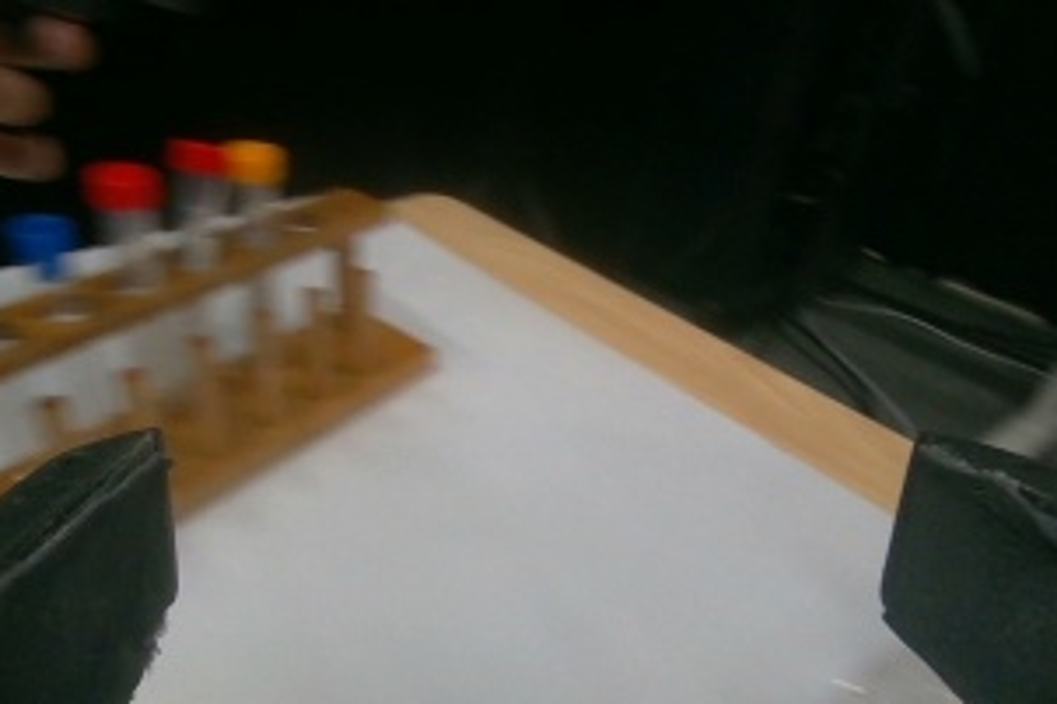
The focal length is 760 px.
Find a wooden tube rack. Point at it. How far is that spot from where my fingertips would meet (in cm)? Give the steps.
Where the fingertips would meet: at (510, 463), depth ≈ 11.2 cm
Wooden tube rack: at (257, 401), depth ≈ 36.3 cm
Forward = object depth - fingertip depth = 36.3 - 11.2 = 25.1 cm
Right of the fingertips ≈ -10.1 cm
Down from the fingertips ≈ -1.5 cm
Straight-line distance = √(forward² + right² + down²) = √(25.1² + (-10.1)² + (-1.5)²) = 27.1 cm
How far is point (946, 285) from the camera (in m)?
1.920
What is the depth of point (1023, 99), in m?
1.642
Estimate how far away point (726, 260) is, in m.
1.533
